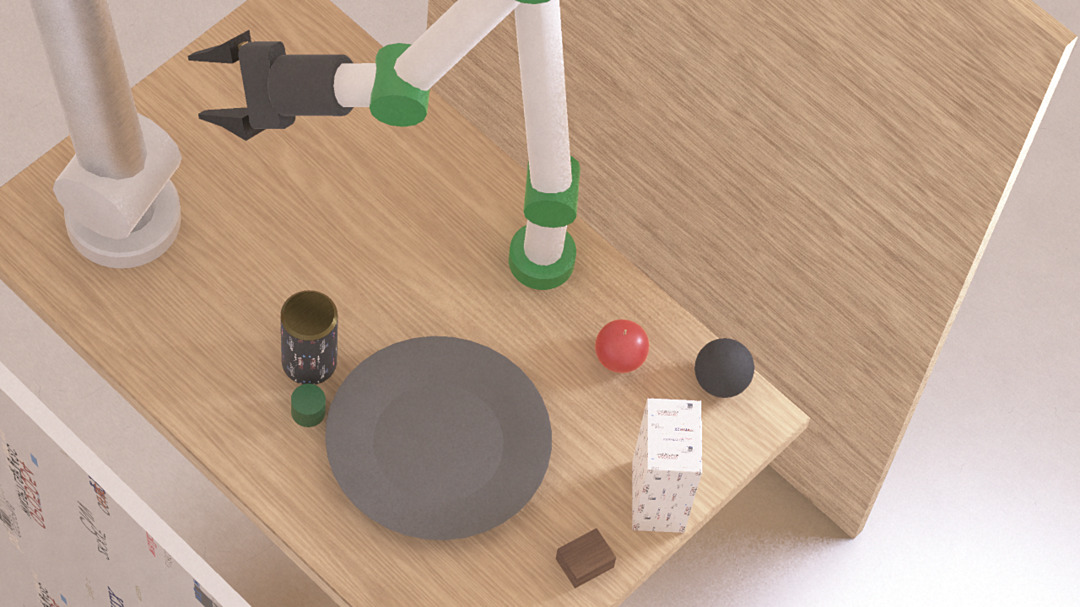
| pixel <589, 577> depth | 3.10 m |
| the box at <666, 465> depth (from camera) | 3.00 m |
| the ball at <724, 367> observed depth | 3.18 m |
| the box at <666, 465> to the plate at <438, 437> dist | 0.31 m |
